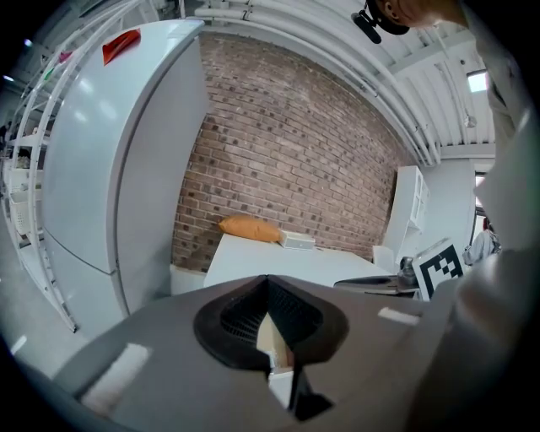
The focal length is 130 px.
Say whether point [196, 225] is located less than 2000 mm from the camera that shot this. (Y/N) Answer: Y.
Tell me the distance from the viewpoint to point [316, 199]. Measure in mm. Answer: About 1005 mm.
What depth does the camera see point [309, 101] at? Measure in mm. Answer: About 861 mm.
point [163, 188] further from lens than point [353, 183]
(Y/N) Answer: N.
